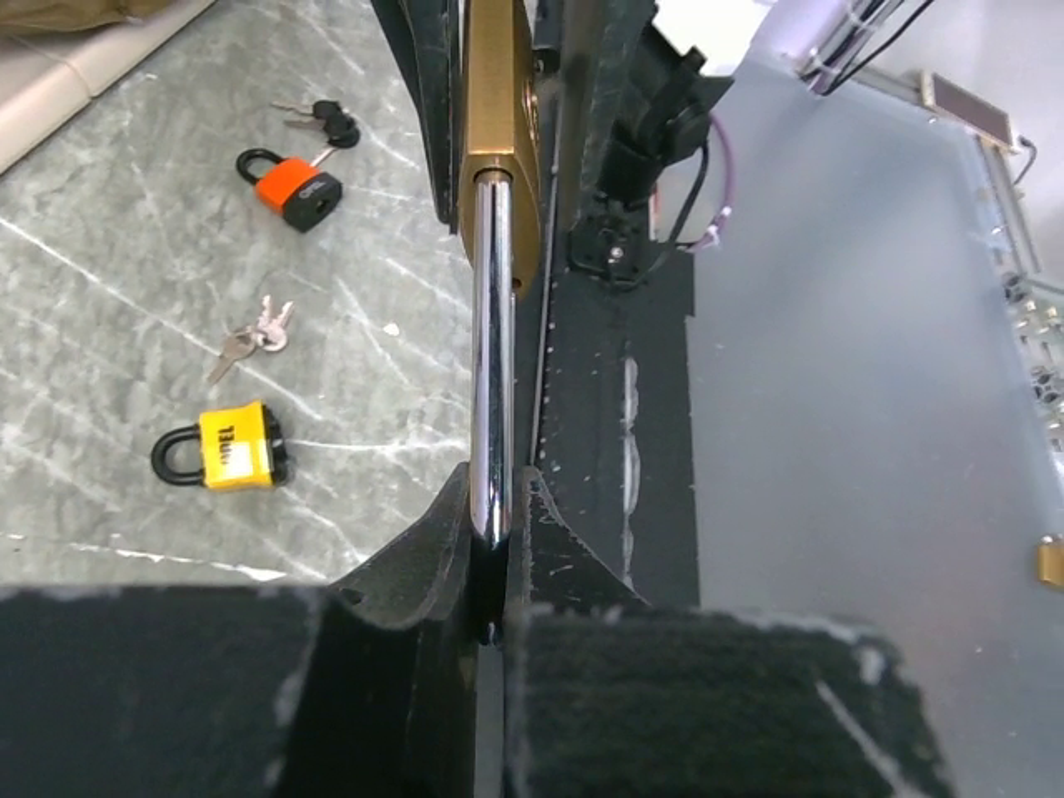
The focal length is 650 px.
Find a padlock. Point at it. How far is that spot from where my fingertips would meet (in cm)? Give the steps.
Where the fingertips would meet: at (503, 480), depth ~ 14.9 cm
Padlock: at (241, 441), depth ~ 35.8 cm
Forward = object depth - fingertip depth = 35.8 - 14.9 = 20.9 cm
Right of the fingertips ~ -15.3 cm
Down from the fingertips ~ 0.3 cm
Distance = sqrt(forward**2 + right**2 + down**2) = sqrt(20.9**2 + (-15.3)**2 + 0.3**2) = 25.9 cm
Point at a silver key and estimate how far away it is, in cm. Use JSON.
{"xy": [238, 344], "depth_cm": 41.0}
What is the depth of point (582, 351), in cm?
48.5
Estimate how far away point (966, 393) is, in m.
0.601
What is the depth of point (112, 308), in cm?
39.5
